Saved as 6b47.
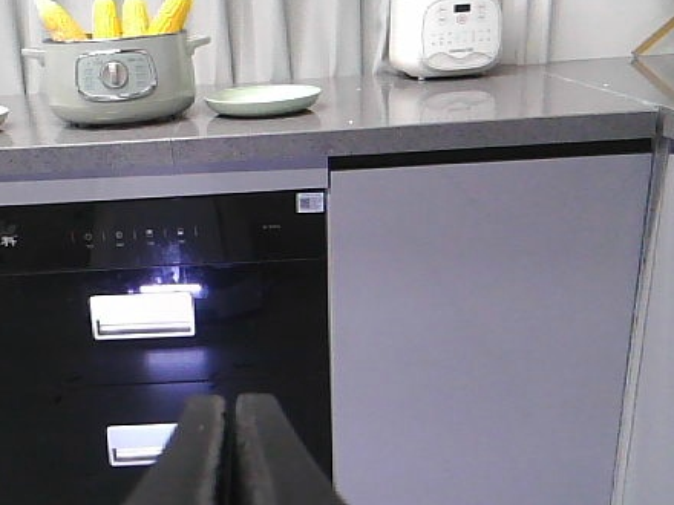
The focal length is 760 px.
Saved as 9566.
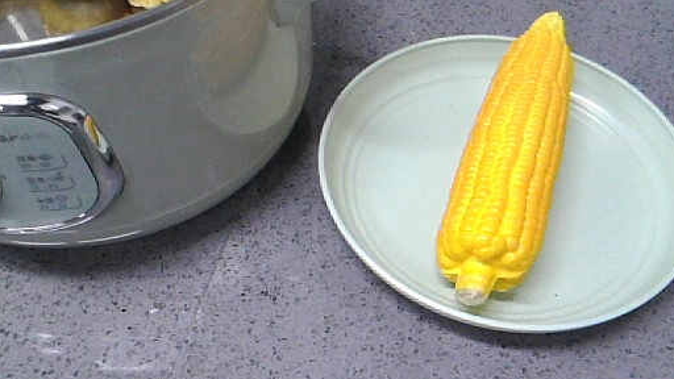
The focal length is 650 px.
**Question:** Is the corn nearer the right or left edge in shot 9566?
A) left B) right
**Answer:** B

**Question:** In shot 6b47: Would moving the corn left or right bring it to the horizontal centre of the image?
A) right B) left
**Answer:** A

